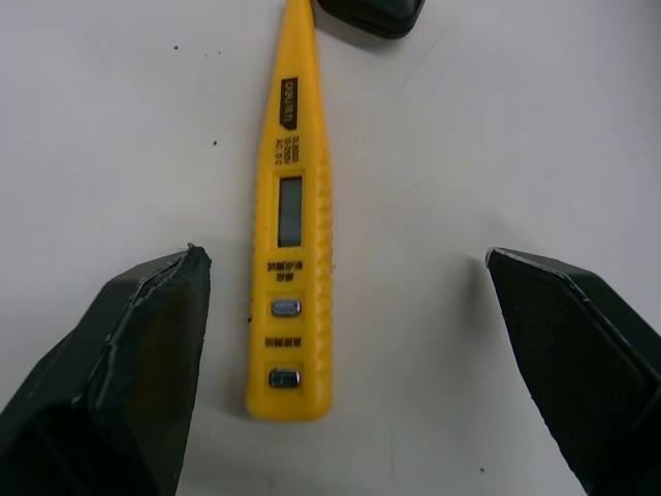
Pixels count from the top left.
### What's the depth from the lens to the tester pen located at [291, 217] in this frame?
~96mm

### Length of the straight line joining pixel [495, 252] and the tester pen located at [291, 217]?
~49mm

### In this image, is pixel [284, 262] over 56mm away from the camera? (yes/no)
yes

